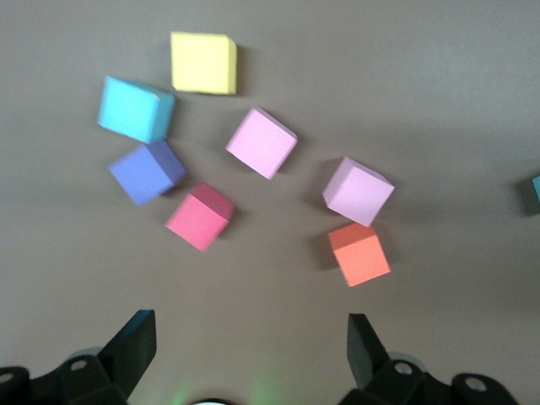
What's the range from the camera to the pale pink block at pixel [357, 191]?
Roughly 40.9 cm
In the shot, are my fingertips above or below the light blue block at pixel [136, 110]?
Below
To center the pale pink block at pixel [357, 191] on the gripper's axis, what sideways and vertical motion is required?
11.6 cm right, then 5.8 cm up
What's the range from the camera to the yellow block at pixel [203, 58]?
Roughly 36.5 cm
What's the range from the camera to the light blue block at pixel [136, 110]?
Roughly 38.8 cm
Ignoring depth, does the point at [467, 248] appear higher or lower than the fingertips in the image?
Higher
